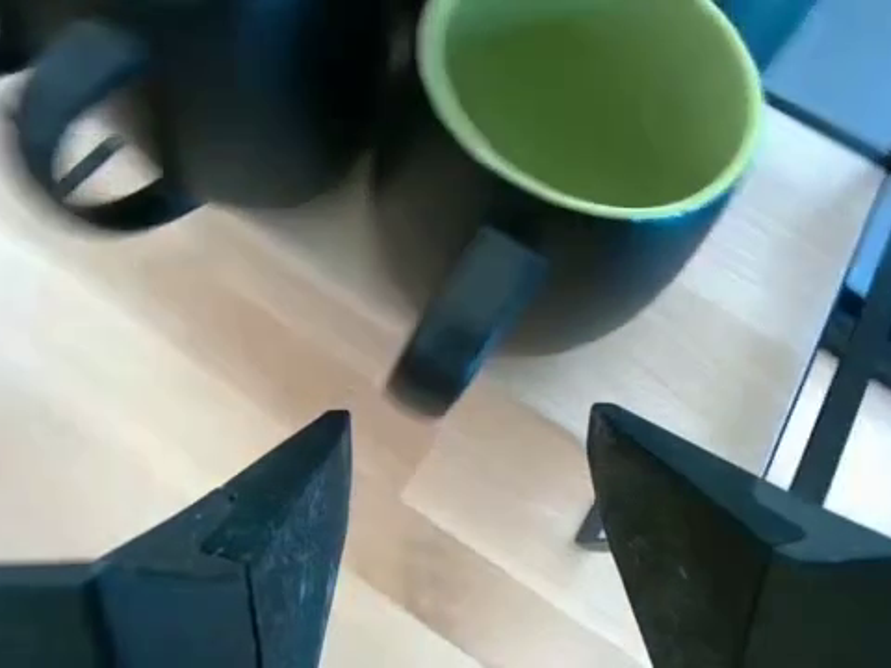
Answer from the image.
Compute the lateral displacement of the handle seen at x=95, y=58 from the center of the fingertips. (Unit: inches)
3.5 inches left to line up with the handle seen at x=95, y=58.
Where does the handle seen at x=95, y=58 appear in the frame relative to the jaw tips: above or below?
In the frame, the handle seen at x=95, y=58 is above the jaw tips.
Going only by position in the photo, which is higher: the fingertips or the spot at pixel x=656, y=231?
In the photo, the spot at pixel x=656, y=231 appears higher than the fingertips.
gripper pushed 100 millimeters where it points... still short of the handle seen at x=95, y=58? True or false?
false
